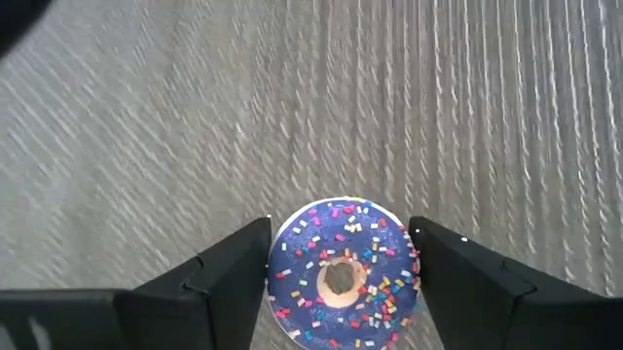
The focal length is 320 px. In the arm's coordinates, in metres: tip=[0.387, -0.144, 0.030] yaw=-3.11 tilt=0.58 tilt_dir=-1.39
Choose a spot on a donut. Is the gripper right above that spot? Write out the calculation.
Donut: at (345, 261)
Where the gripper would land: (342, 233)
Gap right in the picture ≈ 0.001 m
Gap up in the picture ≈ -0.008 m
Picture right, in the arm's axes = (cos(yaw), sin(yaw)) = (cos(-3.11), sin(-3.11)) = (-1.000, -0.032)
Picture up, in the arm's axes = (-sin(yaw), cos(yaw)) = (0.032, -1.000)
Move = gap right · picture right + gap up · picture up = 0.001 · (-1.000, -0.032) + (-0.008) · (0.032, -1.000) = (-0.001, 0.008) m
Goal = tip + move = (0.387, -0.144) + (-0.001, 0.008) = (0.386, -0.136) m
Length of the move = √((-0.001)² + 0.008²) = 0.008 m
Lined up (within 0.02 m)? 0.008 < 0.02, so yes
